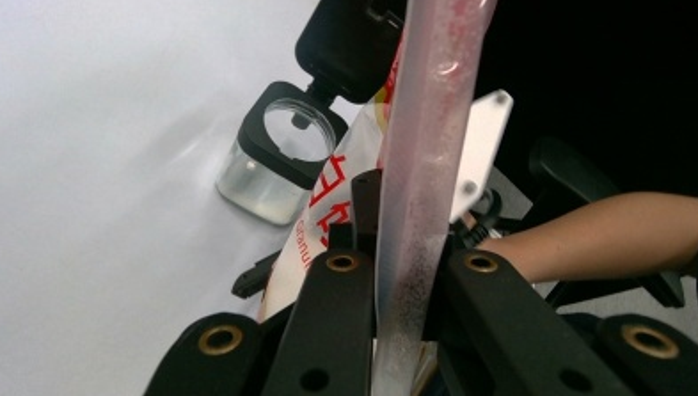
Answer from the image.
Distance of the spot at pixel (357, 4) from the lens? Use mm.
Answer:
Somewhere near 266mm.
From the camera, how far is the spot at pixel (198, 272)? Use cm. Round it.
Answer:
That's 28cm.
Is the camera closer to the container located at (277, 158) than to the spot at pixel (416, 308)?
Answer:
no
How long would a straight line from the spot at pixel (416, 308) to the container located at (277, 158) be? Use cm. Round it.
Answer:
It comes to 20cm.
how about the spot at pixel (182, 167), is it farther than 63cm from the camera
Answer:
no
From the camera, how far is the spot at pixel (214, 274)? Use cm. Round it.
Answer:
Around 28cm.
